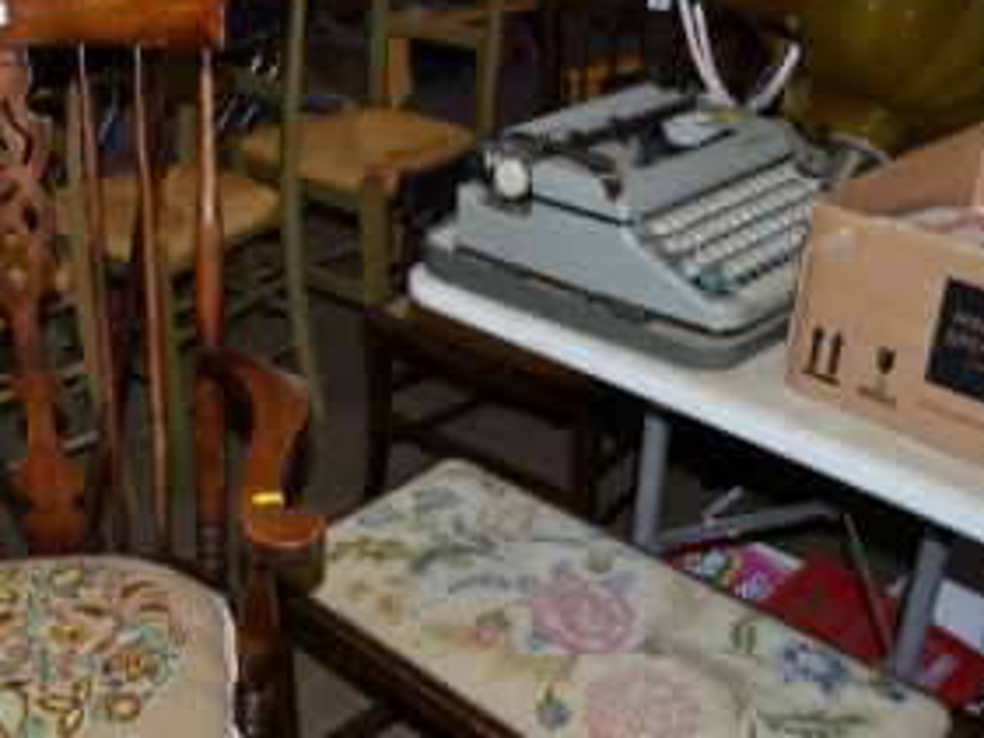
Question: Give the true size of the typewriter @ (639,225) along its longest axis. In meters, please. Roughly is fine.
Answer: Approximately 0.4m

Question: Find the distance between the floral embroidered seat cushion @ (632,673) and the typewriter keyboard @ (737,232). In meters, please. Roughly is fine.
Answer: Approximately 0.5m

Question: How far back from the lens is the wooden chair @ (57,620) in meters? Roughly is fine.
Answer: Approximately 2.1m

